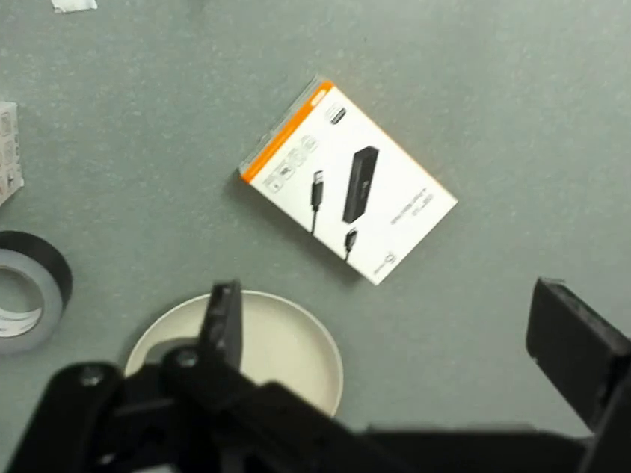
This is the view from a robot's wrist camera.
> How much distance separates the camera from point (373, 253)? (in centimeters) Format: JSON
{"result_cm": 60.4}
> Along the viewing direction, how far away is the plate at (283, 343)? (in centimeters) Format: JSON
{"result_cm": 66.5}
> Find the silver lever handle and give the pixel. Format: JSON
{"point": null}
